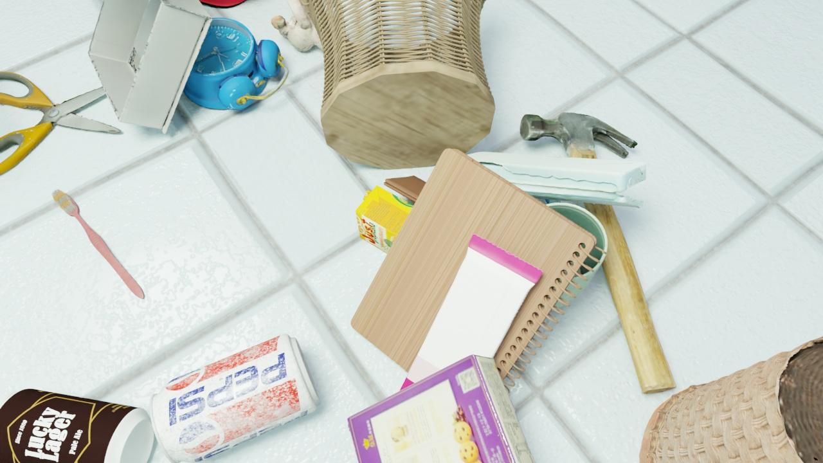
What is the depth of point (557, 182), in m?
0.576
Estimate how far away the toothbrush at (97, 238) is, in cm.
66.6
